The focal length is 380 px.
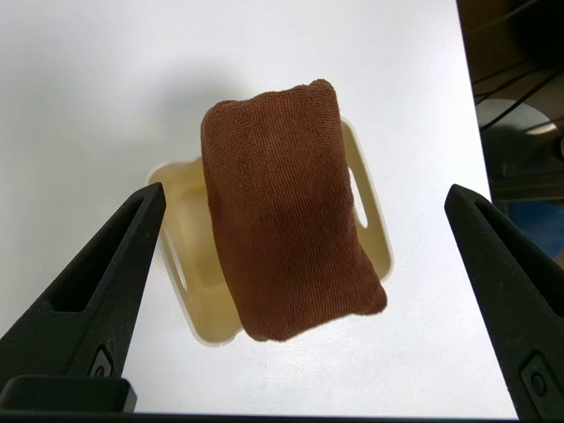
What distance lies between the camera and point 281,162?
16.2 centimetres

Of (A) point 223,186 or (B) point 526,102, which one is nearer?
(A) point 223,186

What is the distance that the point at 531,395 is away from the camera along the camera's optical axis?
0.259ft

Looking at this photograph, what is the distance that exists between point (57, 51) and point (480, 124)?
1.24 metres

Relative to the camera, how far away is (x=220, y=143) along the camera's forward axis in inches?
6.58

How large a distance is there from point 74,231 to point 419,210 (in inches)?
11.91

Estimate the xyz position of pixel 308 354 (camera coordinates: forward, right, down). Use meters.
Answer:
(0.335, 0.023, 0.126)

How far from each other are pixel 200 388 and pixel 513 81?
1.37m

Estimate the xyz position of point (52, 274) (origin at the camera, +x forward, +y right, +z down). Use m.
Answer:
(0.292, -0.180, 0.050)

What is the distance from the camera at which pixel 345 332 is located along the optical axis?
13.52 inches

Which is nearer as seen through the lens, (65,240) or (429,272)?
(65,240)

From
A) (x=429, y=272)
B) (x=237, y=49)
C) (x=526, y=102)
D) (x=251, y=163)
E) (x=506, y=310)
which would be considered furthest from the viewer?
(x=526, y=102)

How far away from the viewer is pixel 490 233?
3.84 inches

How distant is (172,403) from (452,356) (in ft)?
0.86

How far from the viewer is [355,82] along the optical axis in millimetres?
354

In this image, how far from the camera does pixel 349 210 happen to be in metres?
0.17

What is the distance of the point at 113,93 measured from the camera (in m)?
0.31

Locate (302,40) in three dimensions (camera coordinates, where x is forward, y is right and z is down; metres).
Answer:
(0.343, 0.018, -0.153)

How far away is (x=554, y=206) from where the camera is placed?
1.27 m

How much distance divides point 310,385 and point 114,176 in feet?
0.80

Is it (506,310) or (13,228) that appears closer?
(506,310)

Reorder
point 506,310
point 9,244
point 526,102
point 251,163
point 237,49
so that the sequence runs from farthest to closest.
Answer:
1. point 526,102
2. point 237,49
3. point 9,244
4. point 251,163
5. point 506,310

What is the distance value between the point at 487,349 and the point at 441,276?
8.9cm
